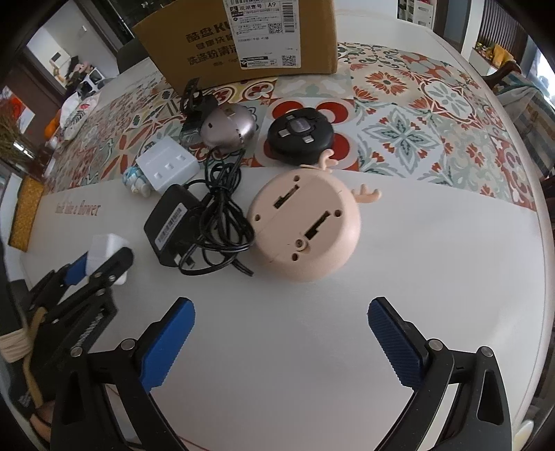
**Question:** What's the depth of the point at 399,149 in this frame? (Unit: centimetres)
**Answer:** 15.5

**Question:** Checking: how far is the point at 394,177 from my camera right now? (Unit: centimetres)
**Answer:** 15.0

**Question:** Please report the distance between the lens and the point at 442,131. (Unit: centimetres)
**Answer:** 15.2

**Question:** Compute the depth of the point at 193,263 in camera coordinates. (Unit: centimetres)
**Answer:** 15.8

**Question:** How far is the point at 275,363 from where the picture was taken? (Unit: centimetres)
**Answer:** 13.0

**Question:** I want to know how far the point at 193,263 is from the point at 399,149. (Unit: centimetres)
**Answer:** 19.9

